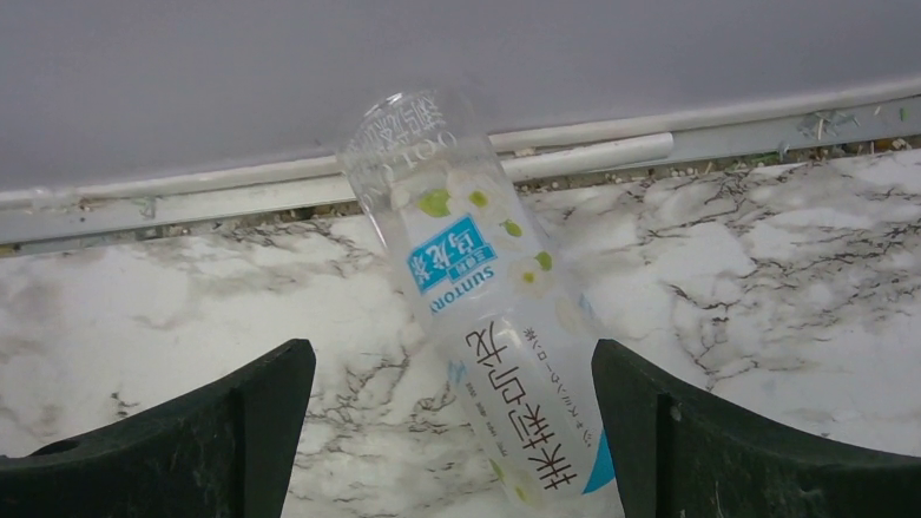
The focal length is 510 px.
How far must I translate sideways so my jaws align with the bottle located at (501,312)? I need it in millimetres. For the bottle located at (501,312): 17 millimetres to the right.
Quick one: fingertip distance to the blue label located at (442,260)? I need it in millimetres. Close to 47 millimetres.
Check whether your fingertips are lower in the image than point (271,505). No.
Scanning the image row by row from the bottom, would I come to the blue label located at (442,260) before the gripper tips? No.
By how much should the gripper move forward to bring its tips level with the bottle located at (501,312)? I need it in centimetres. 2.8 centimetres or so.
